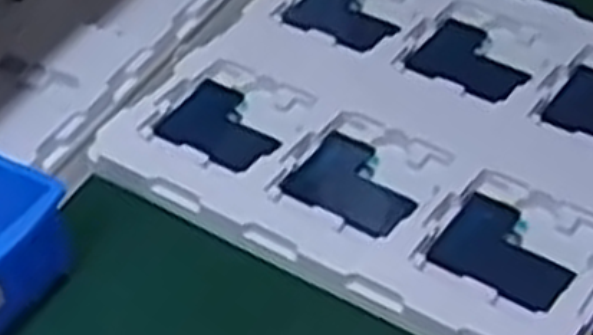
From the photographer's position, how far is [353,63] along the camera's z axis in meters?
0.757

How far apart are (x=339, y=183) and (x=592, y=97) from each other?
0.573ft

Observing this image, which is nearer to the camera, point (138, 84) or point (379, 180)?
point (379, 180)

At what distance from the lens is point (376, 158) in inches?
27.43

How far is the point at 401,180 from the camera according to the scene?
26.96 inches

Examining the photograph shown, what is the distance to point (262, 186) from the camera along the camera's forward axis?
2.228 ft

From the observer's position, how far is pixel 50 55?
2.581ft

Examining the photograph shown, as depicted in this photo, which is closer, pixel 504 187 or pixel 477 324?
pixel 477 324

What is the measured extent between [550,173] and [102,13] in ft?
1.115

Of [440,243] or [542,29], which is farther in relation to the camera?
[542,29]

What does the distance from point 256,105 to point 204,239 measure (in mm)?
108

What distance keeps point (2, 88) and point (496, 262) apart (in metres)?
0.358

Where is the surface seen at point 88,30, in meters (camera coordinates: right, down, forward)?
(-0.143, -0.093, 0.799)

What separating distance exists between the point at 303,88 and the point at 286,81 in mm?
14

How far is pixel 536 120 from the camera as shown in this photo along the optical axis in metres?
0.707

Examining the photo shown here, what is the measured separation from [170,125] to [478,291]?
9.06 inches

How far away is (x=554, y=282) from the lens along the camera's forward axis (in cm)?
61.6

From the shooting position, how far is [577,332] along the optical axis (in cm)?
58.6

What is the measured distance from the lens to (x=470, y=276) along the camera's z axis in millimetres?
620

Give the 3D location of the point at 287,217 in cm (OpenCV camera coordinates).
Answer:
(-0.5, 2.9, 65.8)

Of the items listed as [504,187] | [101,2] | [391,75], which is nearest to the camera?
[504,187]

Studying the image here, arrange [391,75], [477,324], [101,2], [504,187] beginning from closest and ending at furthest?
1. [477,324]
2. [504,187]
3. [391,75]
4. [101,2]

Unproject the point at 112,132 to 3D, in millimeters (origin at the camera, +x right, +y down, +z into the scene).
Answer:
(-113, -21, 711)
